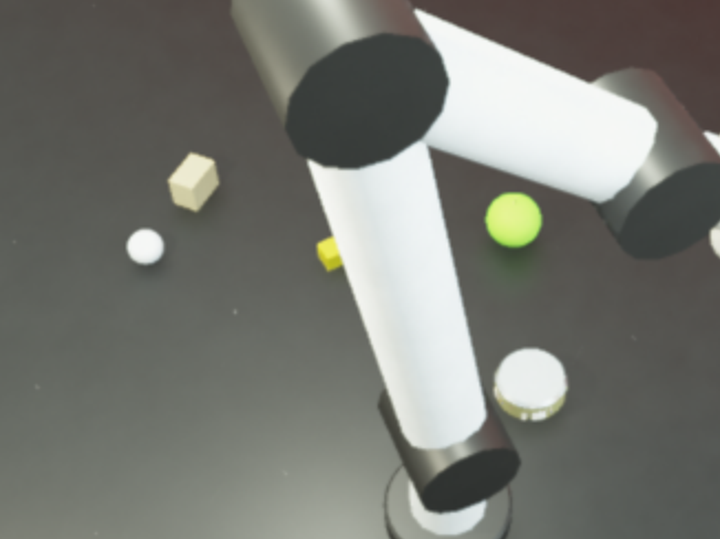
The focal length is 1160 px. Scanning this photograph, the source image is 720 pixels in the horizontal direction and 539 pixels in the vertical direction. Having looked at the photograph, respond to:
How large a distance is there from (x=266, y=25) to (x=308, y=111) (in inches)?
2.52

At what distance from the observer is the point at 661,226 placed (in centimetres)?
90.4

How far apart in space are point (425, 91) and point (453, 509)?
56.6 cm

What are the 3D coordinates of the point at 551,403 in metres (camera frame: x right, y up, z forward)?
(0.224, -0.157, 1.351)

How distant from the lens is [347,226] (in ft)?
2.774

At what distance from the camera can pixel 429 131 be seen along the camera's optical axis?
0.777 meters

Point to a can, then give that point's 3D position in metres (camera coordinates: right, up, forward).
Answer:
(531,385), at (0.202, -0.137, 1.365)

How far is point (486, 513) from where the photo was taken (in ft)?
4.146

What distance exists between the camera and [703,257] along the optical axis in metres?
1.517

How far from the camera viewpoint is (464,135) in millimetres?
788

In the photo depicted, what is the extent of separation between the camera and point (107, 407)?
4.677ft

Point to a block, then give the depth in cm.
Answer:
[193,182], 159.3 cm

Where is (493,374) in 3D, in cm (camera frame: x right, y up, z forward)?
(16.4, -12.9, 142.0)

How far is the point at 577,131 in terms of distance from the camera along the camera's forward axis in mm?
829
